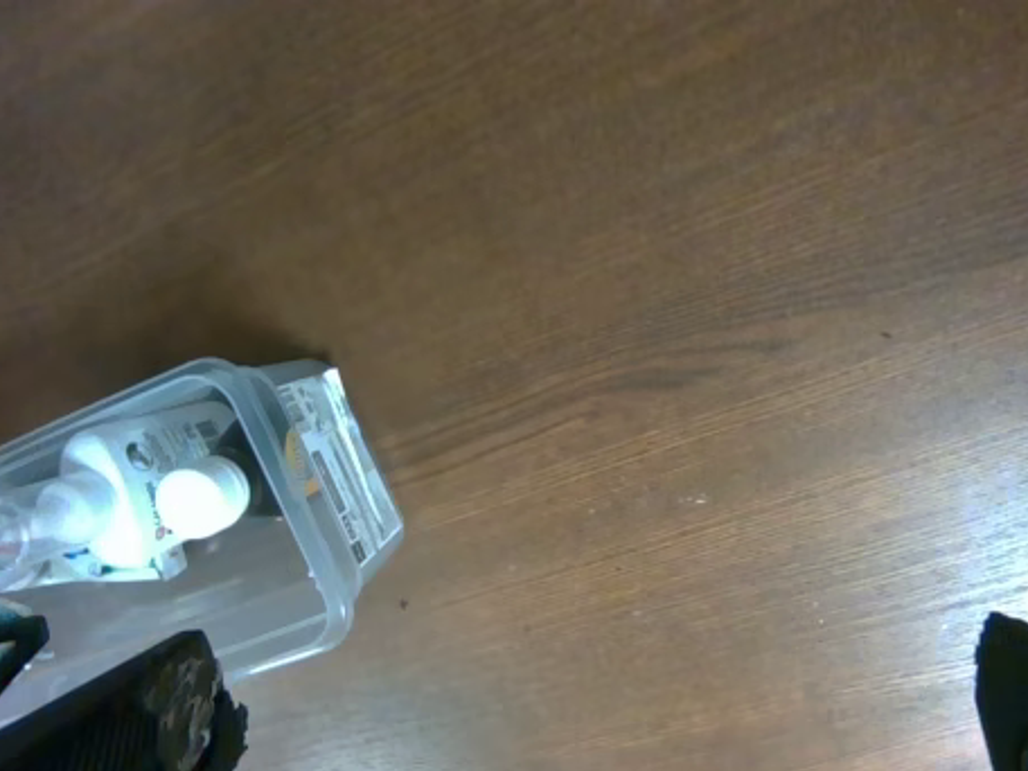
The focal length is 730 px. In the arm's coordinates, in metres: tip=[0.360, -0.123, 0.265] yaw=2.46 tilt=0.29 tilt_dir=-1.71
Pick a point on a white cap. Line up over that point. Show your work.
White cap: at (201, 497)
Where the gripper would land: (657, 377)
Gap right in the picture ≈ -0.172 m
Gap up in the picture ≈ -0.037 m
Picture right, in the arm's axes = (cos(yaw), sin(yaw)) = (cos(2.46), sin(2.46)) = (-0.777, 0.630)
Picture up, in the arm's axes = (-sin(yaw), cos(yaw)) = (-0.630, -0.777)
Move = gap right * picture right + gap up * picture up = -0.172 * (-0.777, 0.630) + (-0.037) * (-0.630, -0.777) = (0.157, -0.080) m
Target = tip + move = (0.360, -0.123) + (0.157, -0.080) = (0.517, -0.203) m
Distance to move = sqrt(0.157^2 + (-0.080)^2) = 0.176 m
Lined up before the move (within 0.02 m)? 0.176 >= 0.02, so no
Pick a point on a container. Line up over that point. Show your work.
Container: at (267, 587)
Where the gripper would land: (657, 377)
Gap right in the picture ≈ -0.223 m
Gap up in the picture ≈ -0.132 m
Picture right, in the arm's axes = (cos(yaw), sin(yaw)) = (cos(2.46), sin(2.46)) = (-0.777, 0.630)
Picture up, in the arm's axes = (-sin(yaw), cos(yaw)) = (-0.630, -0.777)
Move = gap right * picture right + gap up * picture up = -0.223 * (-0.777, 0.630) + (-0.132) * (-0.630, -0.777) = (0.256, -0.038) m
Target = tip + move = (0.360, -0.123) + (0.256, -0.038) = (0.616, -0.161) m
Distance to move = sqrt(0.256^2 + (-0.038)^2) = 0.259 m
Lined up before the move (within 0.02 m)? 0.259 >= 0.02, so no
